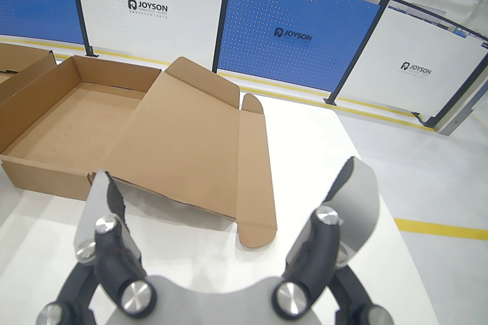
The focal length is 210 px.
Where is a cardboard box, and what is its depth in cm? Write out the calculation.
Location: (173, 133)
Edge pixels: (8, 98), (269, 166)
Size in the image = √((269 - 8)² + (166 - 98)²) = 270 px
Actual size ≈ 48.2 cm
Distance from the camera = focal length × actual size / size in the image = 210 × 48.2 / 270 = 37.5 cm
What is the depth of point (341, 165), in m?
0.43
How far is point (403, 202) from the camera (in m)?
1.45
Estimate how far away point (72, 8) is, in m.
2.01
